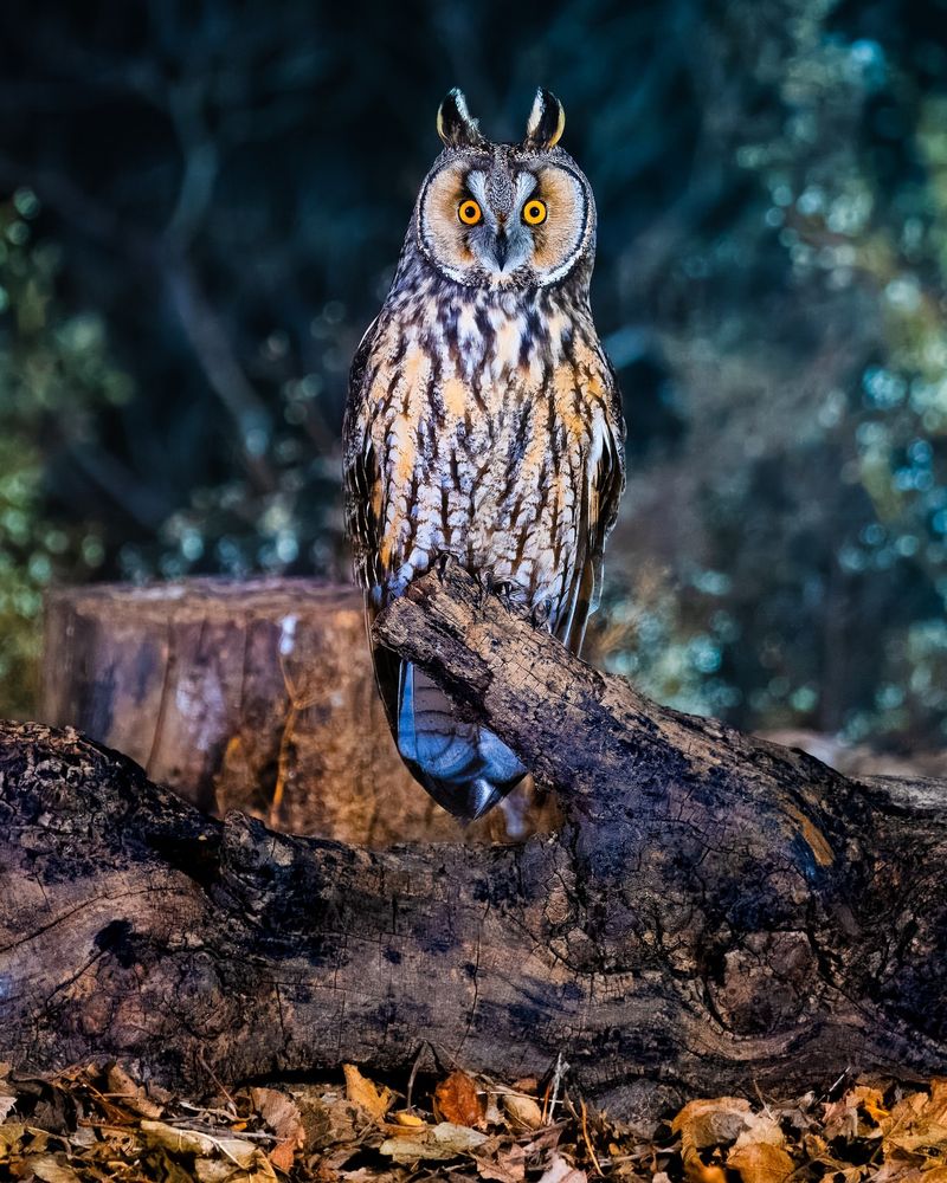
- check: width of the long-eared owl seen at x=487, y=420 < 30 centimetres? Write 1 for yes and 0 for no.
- 1
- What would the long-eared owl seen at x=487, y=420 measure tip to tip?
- Looks like 36.0 centimetres.
